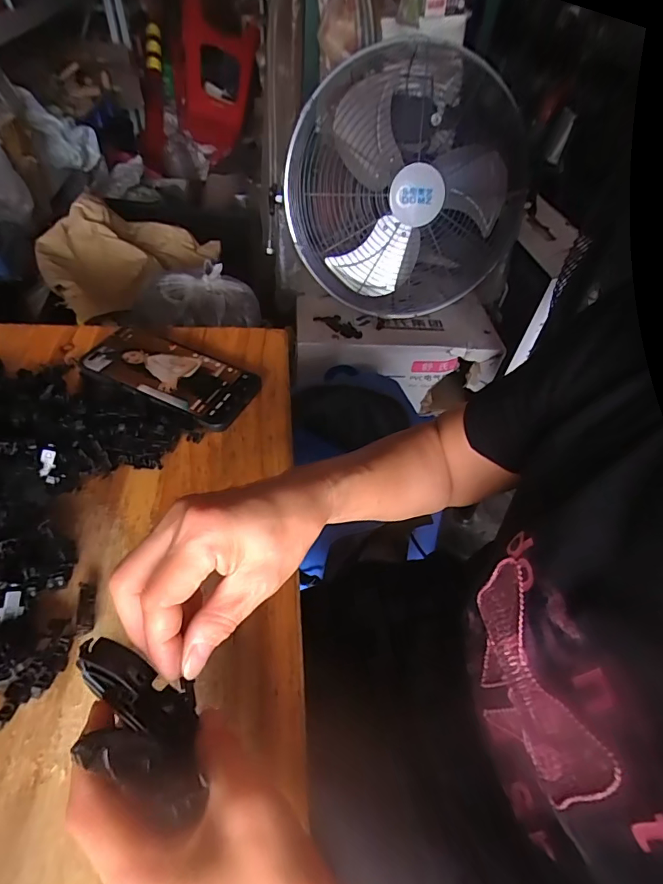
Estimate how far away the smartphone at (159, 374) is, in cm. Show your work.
Edges: (93, 347), (243, 409)
Actual span across the view: about 15.8 cm
Span in pixels = sqrt((243 - 93)^2 + (409 - 347)^2) = 162 px
Focal length: about 450 px
Depth = focal length * actual span / span in pixels = 450 * 15.8 / 162 = 43.9 cm
